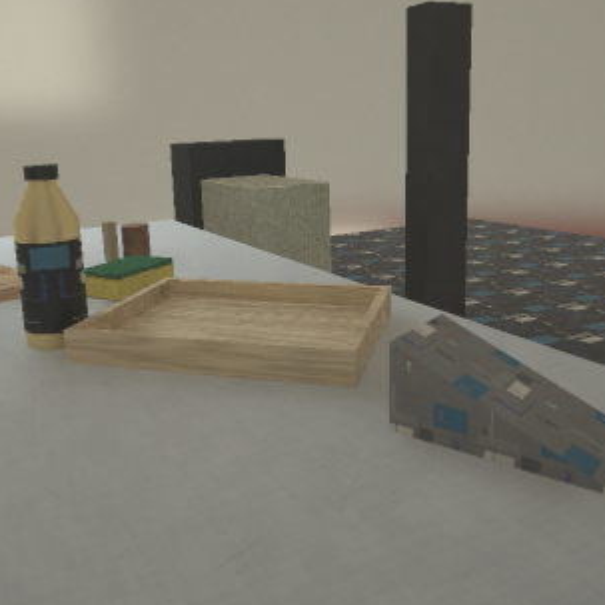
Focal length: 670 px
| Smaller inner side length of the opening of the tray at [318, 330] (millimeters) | 181 |
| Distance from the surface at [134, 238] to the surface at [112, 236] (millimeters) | 32 |
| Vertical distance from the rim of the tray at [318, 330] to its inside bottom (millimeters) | 20 |
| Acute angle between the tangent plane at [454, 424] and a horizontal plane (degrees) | 90 |
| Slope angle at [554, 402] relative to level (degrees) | 24 |
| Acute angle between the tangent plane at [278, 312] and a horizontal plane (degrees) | 1 |
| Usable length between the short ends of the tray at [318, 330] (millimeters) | 233 |
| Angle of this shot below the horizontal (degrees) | 15 |
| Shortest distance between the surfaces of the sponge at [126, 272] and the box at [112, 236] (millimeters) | 124 |
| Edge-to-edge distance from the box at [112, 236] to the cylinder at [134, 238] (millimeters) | 10 |
